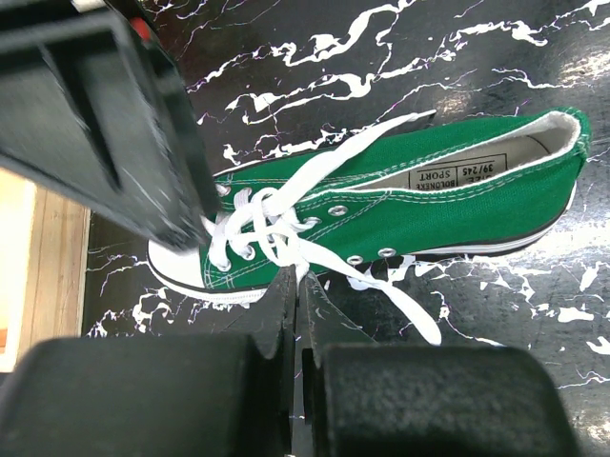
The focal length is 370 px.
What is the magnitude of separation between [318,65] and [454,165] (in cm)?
13.2

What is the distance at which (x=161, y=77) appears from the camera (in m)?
0.190

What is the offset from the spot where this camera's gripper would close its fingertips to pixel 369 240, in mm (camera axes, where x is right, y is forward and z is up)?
(33, 35, 15)

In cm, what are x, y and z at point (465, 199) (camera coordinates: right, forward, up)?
(6.9, 16.0, 1.4)

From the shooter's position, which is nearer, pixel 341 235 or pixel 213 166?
pixel 341 235

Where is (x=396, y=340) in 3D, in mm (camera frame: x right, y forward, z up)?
(53, 215, -63)

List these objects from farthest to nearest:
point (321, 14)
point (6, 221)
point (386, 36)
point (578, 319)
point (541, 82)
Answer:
1. point (6, 221)
2. point (321, 14)
3. point (386, 36)
4. point (541, 82)
5. point (578, 319)

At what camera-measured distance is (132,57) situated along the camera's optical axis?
110 millimetres

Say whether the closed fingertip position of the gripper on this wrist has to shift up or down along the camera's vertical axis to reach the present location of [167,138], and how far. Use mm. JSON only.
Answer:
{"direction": "up", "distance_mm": 51}

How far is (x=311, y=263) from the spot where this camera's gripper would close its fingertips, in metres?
0.045

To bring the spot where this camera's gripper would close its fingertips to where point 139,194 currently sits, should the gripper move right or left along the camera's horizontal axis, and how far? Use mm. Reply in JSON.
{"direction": "left", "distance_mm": 57}

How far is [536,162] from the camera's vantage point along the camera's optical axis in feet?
0.453

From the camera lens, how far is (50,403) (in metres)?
0.031

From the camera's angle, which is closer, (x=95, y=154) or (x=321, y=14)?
(x=95, y=154)

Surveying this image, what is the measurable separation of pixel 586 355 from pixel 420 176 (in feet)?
0.391

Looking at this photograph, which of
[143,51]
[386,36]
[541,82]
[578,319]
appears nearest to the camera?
[143,51]

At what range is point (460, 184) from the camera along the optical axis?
0.647 feet

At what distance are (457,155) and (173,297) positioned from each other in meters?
0.228

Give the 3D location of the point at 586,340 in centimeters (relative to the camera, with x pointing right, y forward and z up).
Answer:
(13.6, 17.8, -5.3)

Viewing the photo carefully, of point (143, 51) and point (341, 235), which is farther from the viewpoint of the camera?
point (341, 235)

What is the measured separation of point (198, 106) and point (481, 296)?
262 millimetres

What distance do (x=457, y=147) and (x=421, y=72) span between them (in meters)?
0.097

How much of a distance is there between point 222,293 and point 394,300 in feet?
0.349

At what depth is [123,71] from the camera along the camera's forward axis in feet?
0.389

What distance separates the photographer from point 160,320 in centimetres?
29.4

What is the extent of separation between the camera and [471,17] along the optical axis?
0.229 meters

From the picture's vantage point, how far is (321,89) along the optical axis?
10.50 inches
